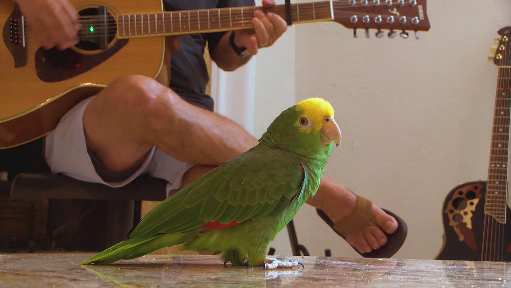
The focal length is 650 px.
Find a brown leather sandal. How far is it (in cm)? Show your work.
Location: (365, 220)
Endpoints: (316, 208), (403, 241)
Apparent size = sqrt((403 - 316)^2 + (241 - 208)^2) = 93 px
True size: about 21.0 cm
Depth = focal length * true size / apparent size = 650 * 21.0 / 93 = 146.8 cm
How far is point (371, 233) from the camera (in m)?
1.459
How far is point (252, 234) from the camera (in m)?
1.017
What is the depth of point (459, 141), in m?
2.113
